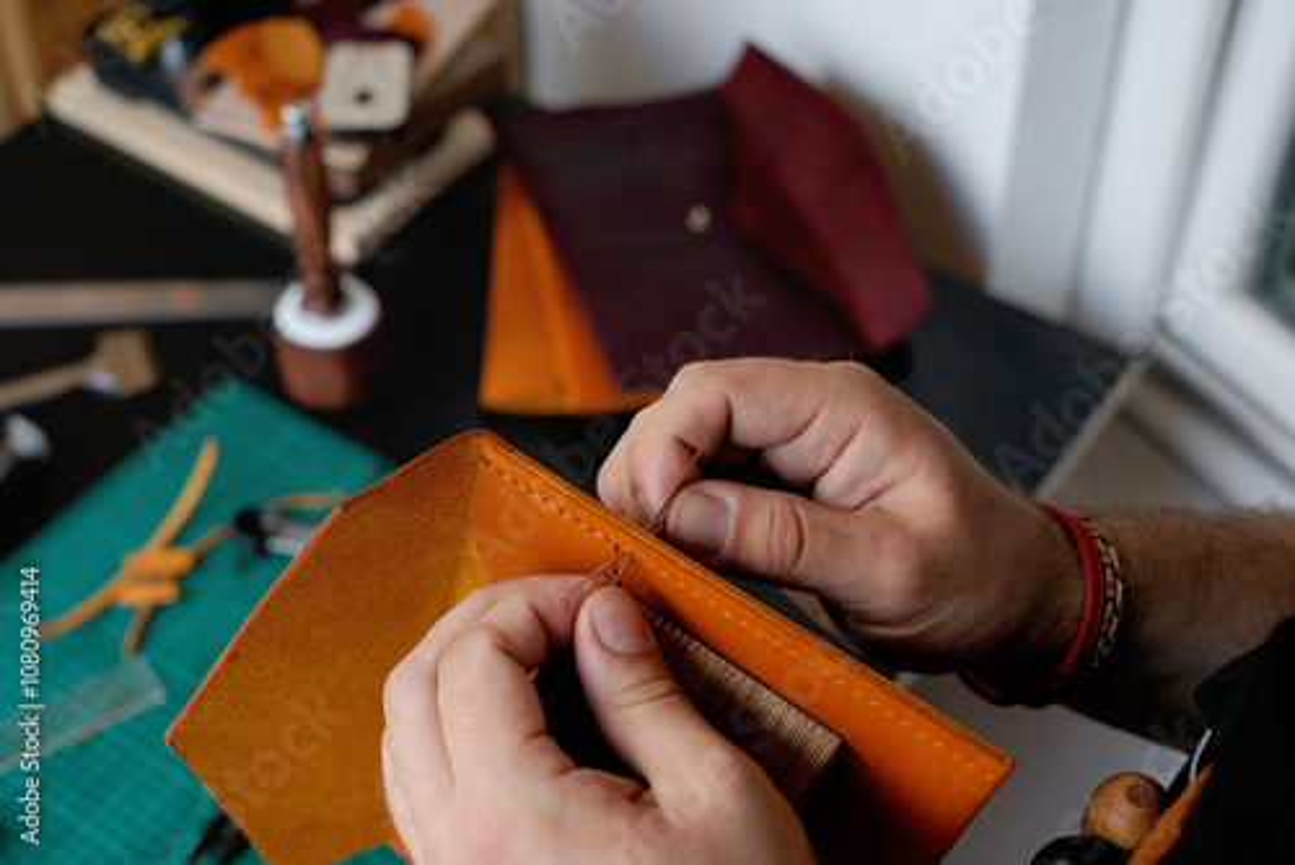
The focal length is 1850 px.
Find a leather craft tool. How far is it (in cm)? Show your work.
Position in the image: (322, 291)
Edge pixels: (296, 104), (337, 410)
Apparent size = sqrt((337 - 296)**2 + (410 - 104)**2) = 309 px
True size ~ 19.5 cm
Depth = focal length * true size / apparent size = 1850 * 19.5 / 309 = 116.7 cm
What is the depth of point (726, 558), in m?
0.877
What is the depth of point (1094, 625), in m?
0.967
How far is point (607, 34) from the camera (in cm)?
150.5
